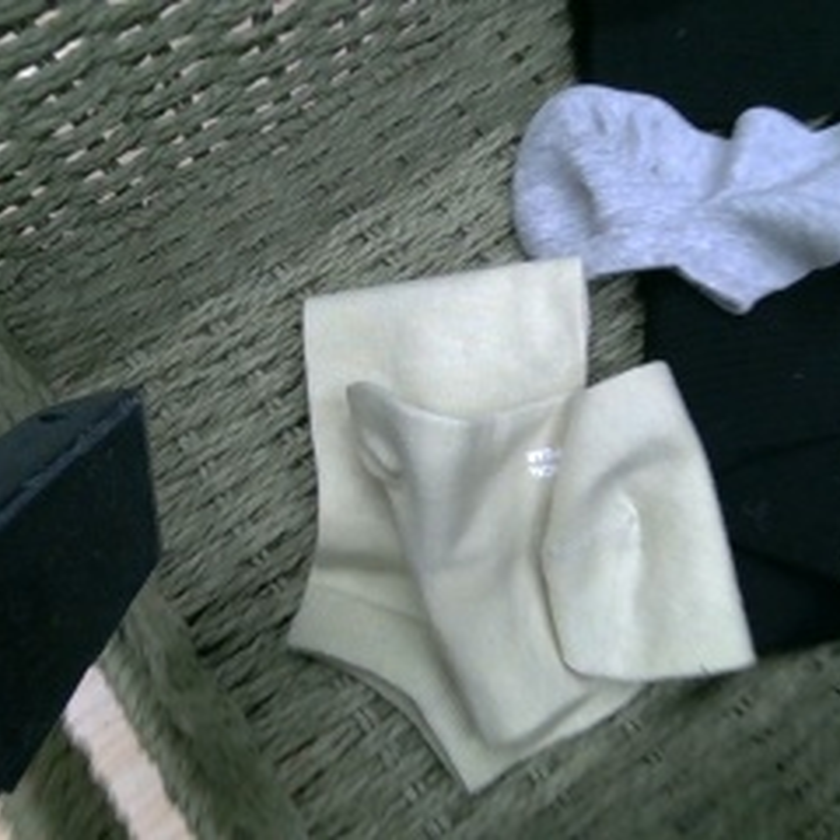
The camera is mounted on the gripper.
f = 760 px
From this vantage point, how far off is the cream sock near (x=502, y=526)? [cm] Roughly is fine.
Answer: The cream sock near (x=502, y=526) sits about 19 cm away.
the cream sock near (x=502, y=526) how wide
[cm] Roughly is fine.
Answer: Looks like 11 cm.
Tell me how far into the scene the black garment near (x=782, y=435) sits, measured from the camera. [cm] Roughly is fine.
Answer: Looks like 21 cm.
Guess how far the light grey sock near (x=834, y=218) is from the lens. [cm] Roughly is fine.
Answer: 20 cm.
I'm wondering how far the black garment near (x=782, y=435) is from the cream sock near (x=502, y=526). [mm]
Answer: It's about 84 mm.
